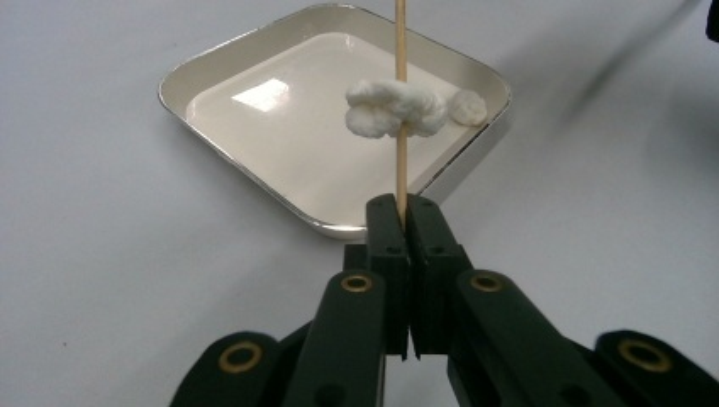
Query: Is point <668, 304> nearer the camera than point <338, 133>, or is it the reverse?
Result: Point <668, 304>.
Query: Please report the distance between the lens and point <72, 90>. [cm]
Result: About 21.1 cm.
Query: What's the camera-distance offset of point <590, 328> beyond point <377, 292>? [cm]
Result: About 7.5 cm.
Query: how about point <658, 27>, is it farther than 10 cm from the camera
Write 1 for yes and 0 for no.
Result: 1
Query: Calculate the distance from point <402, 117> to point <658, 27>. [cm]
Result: About 33.0 cm.
